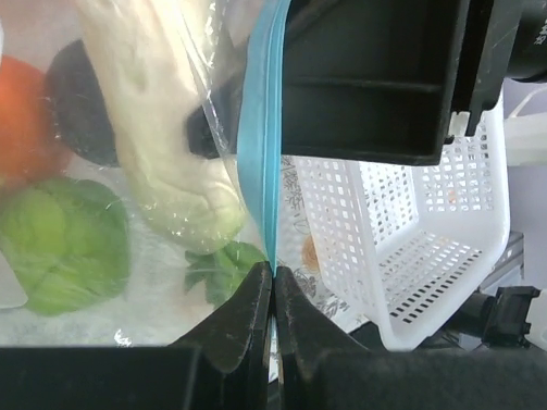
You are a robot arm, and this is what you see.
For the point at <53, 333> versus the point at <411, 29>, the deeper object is the point at <53, 333>.
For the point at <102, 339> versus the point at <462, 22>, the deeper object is the point at <102, 339>.
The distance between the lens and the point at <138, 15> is 13.4 cm.
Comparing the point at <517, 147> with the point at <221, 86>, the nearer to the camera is the point at <221, 86>.
